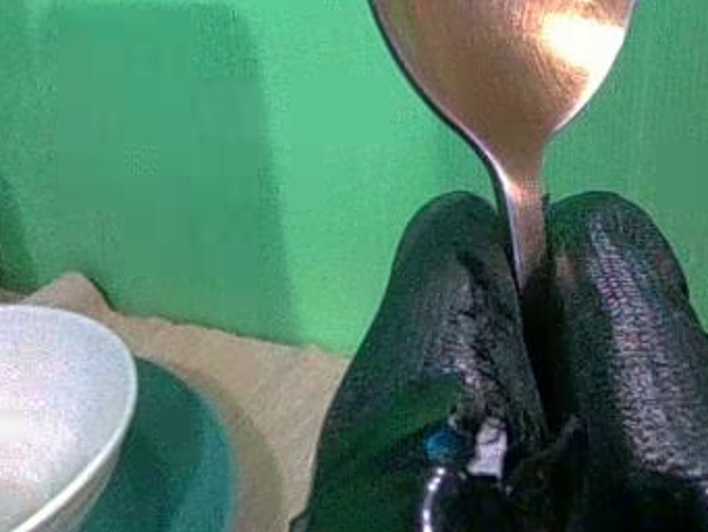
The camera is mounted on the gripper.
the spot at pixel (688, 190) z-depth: 300 mm
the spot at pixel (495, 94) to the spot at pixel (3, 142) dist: 422 mm
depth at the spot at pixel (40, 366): 363 mm
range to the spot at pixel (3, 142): 466 mm
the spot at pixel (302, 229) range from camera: 402 mm
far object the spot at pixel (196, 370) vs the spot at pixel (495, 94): the spot at pixel (196, 370)
